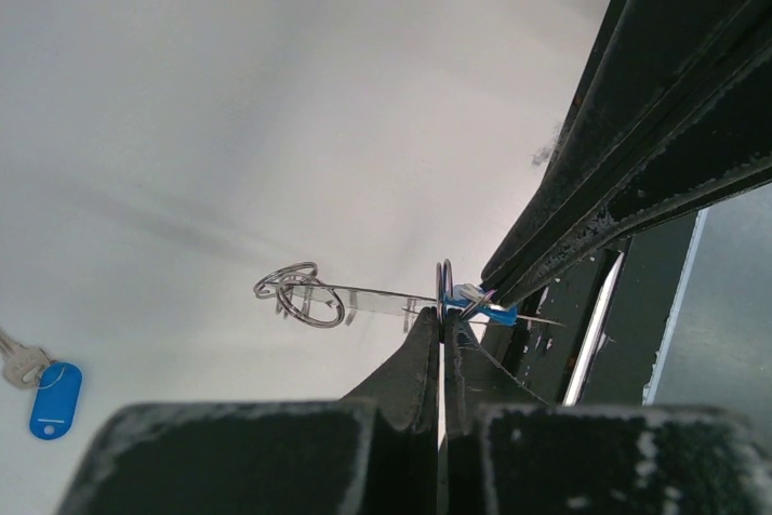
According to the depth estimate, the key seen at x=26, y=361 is 11.6 inches from the camera.
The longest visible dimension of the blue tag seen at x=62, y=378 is 1.9 inches.
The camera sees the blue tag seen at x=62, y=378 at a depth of 11.6 inches.
